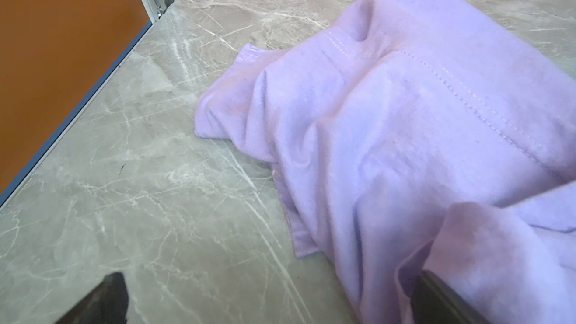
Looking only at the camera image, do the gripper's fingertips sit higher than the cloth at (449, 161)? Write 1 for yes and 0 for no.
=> 0
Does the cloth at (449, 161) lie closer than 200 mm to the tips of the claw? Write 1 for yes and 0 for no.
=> 1
